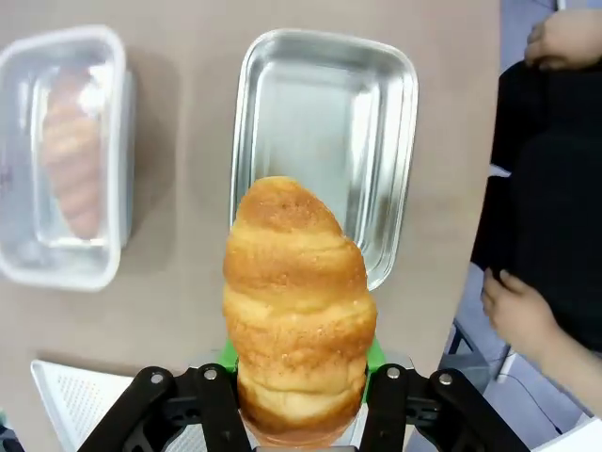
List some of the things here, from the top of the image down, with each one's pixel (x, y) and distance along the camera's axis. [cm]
1. clear plastic container: [67, 96]; 21.5 cm
2. silver metal tray: [335, 115]; 27.8 cm
3. white perforated tray: [74, 400]; 31.3 cm

